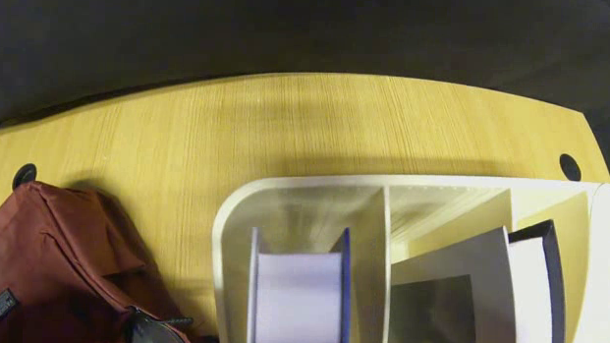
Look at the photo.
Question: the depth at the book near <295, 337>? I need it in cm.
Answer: 10.9 cm

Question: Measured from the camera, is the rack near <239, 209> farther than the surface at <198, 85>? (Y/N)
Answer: N

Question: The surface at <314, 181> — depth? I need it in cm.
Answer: 14.5 cm

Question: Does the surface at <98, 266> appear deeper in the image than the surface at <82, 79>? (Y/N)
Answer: N

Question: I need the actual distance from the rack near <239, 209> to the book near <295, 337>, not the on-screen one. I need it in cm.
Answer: 7.0 cm

